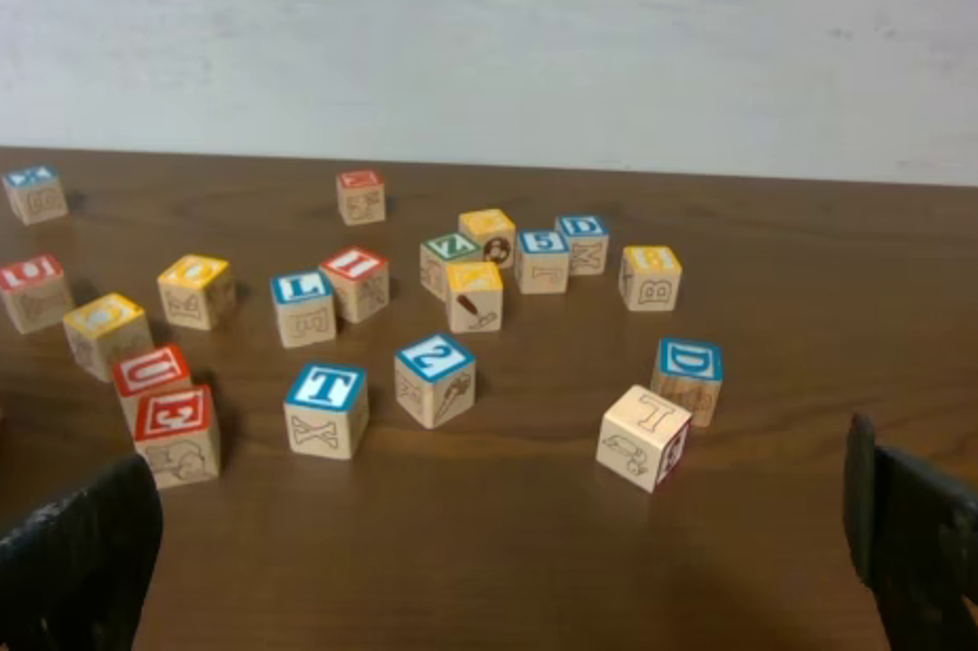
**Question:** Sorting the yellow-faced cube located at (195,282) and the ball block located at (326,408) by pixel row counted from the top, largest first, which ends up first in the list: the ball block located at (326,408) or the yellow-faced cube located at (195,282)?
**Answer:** the ball block

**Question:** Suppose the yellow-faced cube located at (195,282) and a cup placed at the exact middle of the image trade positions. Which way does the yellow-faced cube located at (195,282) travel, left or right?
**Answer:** right

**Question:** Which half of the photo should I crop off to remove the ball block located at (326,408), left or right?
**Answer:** left

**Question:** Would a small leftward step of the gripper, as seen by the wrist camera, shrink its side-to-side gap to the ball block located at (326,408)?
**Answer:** yes

